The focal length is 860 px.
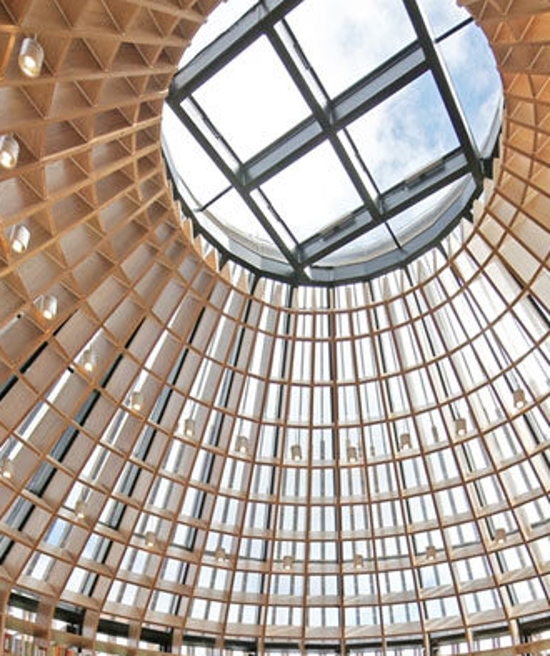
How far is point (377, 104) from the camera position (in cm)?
1089

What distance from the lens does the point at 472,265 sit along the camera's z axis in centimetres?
1174

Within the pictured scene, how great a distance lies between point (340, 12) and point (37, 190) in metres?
3.98

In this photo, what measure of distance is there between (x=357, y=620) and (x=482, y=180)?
7925 millimetres

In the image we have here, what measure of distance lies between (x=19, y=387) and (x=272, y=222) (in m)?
4.12

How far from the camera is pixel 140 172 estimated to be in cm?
982

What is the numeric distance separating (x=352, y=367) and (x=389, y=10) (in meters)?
5.12

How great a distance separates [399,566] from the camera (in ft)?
46.9

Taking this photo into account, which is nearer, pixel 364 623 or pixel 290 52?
pixel 290 52

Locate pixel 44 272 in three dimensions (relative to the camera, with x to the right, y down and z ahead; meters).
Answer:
(-2.53, -0.55, 9.87)

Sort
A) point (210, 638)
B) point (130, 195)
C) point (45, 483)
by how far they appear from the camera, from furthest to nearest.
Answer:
point (210, 638) → point (45, 483) → point (130, 195)

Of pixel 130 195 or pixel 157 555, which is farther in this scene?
pixel 157 555

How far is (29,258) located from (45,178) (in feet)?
3.71

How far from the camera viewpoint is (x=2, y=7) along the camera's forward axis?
22.4 ft

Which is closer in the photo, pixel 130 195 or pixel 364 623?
pixel 130 195

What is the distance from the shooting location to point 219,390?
13.1 m

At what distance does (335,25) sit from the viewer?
10.4 meters

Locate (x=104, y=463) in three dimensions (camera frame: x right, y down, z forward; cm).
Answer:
(-248, 200, 1241)

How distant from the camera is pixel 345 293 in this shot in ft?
42.2

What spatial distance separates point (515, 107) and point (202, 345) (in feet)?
17.5

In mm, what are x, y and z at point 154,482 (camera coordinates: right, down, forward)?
(-1849, 2376, 13011)

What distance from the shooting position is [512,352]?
1215 cm

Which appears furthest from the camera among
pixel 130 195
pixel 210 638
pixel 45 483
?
pixel 210 638
